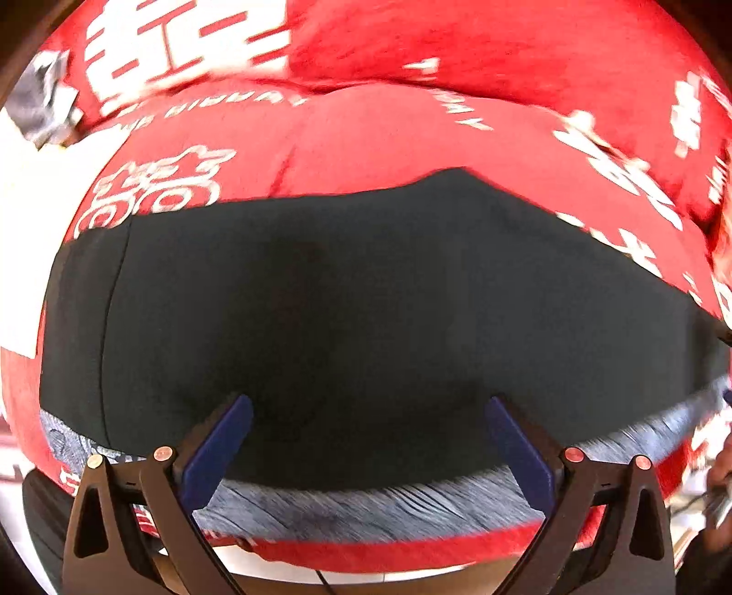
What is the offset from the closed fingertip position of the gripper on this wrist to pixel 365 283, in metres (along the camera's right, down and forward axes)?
(-0.001, -0.048, 0.004)

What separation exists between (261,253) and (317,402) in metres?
0.079

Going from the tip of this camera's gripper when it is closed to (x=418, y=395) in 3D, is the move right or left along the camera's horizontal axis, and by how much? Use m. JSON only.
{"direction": "right", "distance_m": 0.023}

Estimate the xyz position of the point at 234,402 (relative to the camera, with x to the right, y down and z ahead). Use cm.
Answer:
(-5.0, 3.4, 9.4)

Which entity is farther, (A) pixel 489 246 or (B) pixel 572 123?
(B) pixel 572 123

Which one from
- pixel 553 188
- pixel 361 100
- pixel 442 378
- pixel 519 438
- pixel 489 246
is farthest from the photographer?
pixel 361 100

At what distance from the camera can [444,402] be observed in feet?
0.388

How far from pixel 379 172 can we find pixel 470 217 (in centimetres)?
8.8

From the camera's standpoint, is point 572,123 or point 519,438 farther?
point 572,123

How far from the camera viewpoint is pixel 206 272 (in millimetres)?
130

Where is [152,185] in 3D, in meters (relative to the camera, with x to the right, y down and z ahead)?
(-0.192, -0.113, 0.178)

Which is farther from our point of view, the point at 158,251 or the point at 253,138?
the point at 253,138

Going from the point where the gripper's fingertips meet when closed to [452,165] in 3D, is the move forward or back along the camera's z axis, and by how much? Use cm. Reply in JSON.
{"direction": "forward", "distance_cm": 7.2}

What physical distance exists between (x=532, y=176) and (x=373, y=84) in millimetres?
243

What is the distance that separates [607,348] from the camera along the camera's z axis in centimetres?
12.7

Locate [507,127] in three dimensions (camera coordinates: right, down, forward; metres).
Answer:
(0.168, -0.222, 0.256)

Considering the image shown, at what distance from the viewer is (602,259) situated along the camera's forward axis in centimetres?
14.7

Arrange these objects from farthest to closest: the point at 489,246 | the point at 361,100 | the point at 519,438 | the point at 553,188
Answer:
the point at 361,100, the point at 553,188, the point at 489,246, the point at 519,438

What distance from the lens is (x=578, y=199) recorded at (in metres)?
0.210

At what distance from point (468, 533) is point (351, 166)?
0.840 ft

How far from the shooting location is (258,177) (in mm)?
210

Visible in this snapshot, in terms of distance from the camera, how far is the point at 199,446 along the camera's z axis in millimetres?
69

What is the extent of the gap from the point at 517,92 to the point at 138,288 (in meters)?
0.468

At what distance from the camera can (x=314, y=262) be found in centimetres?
13.7

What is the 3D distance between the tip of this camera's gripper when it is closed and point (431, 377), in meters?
0.031

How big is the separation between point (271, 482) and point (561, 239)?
0.213 m

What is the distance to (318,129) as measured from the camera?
24.7cm
